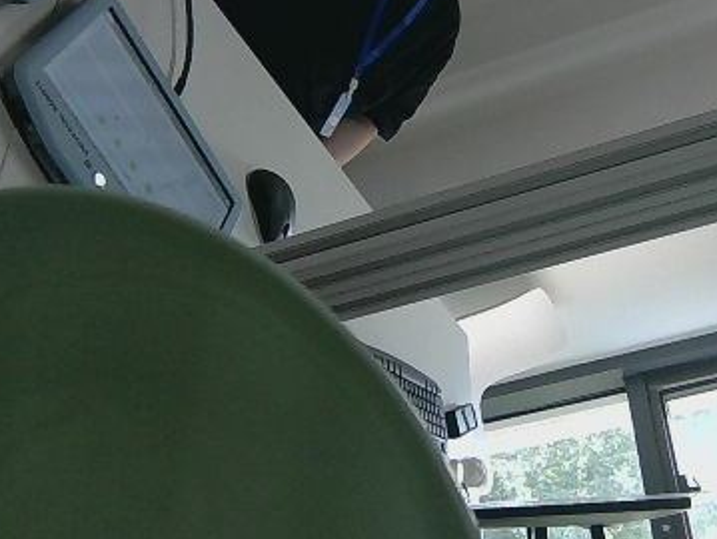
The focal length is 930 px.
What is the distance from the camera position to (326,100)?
174.2 cm

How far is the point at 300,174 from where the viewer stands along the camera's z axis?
1419mm

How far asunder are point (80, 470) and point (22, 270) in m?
0.046

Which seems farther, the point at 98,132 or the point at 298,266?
the point at 98,132

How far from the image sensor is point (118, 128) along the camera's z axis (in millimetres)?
967

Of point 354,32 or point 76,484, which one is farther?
point 354,32

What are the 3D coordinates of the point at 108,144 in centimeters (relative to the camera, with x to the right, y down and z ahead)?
(-24.7, -12.5, 94.5)

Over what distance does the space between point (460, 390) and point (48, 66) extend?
1.177 metres

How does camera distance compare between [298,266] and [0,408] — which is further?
[298,266]

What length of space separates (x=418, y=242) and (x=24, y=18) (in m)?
0.573

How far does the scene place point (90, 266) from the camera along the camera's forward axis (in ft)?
0.702

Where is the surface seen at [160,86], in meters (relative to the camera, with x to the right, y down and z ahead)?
(-0.219, -0.204, 1.052)

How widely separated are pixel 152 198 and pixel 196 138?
0.453 feet

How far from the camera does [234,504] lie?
21.1cm

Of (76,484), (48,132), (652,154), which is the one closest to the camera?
(76,484)

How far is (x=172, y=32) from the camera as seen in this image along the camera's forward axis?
1163 mm

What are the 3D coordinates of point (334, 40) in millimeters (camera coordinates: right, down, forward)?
(-44, -422, 1704)

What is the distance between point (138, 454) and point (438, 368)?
158.3 centimetres

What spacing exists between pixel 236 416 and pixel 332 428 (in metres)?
0.022

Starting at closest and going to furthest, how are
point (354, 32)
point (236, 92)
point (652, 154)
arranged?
point (652, 154)
point (236, 92)
point (354, 32)

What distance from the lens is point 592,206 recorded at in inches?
19.47

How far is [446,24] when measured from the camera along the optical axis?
1855mm

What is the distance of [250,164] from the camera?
1.268 meters
